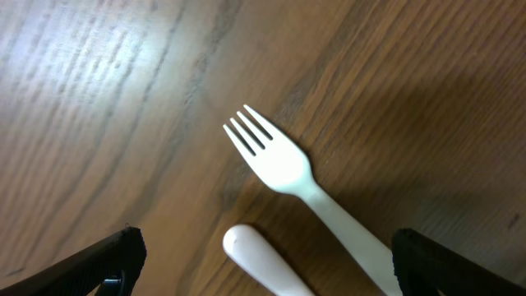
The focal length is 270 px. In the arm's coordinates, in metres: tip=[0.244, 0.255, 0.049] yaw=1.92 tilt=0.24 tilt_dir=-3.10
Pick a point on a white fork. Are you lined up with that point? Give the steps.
White fork: pixel (280, 164)
Going straight down, the gripper lands at: (255, 182)
Offset right in the image: about 0.013 m
Offset up in the image: about 0.013 m
Image right, in the arm's axes = (cos(yaw), sin(yaw)) = (cos(1.92), sin(1.92)) = (-0.342, 0.940)
Image up, in the arm's axes = (-sin(yaw), cos(yaw)) = (-0.940, -0.342)
Move = offset right * image right + offset up * image up = 0.013 * (-0.342, 0.940) + 0.013 * (-0.940, -0.342) = (-0.017, 0.008) m
Target = tip + move = (0.244, 0.255) + (-0.017, 0.008) = (0.227, 0.263) m
Distance to move = sqrt((-0.017)^2 + 0.008^2) = 0.019 m
Lined up (within 0.02 m)? 0.019 < 0.02, so yes
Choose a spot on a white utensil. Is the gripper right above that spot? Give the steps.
White utensil: pixel (249, 250)
Going straight down, the gripper lands at: (255, 182)
Offset right in the image: about -0.004 m
Offset up in the image: about -0.042 m
Image right, in the arm's axes = (cos(yaw), sin(yaw)) = (cos(1.92), sin(1.92)) = (-0.342, 0.940)
Image up, in the arm's axes = (-sin(yaw), cos(yaw)) = (-0.940, -0.342)
Move = offset right * image right + offset up * image up = -0.004 * (-0.342, 0.940) + (-0.042) * (-0.940, -0.342) = (0.041, 0.011) m
Target = tip + move = (0.244, 0.255) + (0.041, 0.011) = (0.285, 0.266) m
Distance to move = sqrt(0.041^2 + 0.011^2) = 0.042 m
Lined up (within 0.02 m)? 0.042 >= 0.02, so no
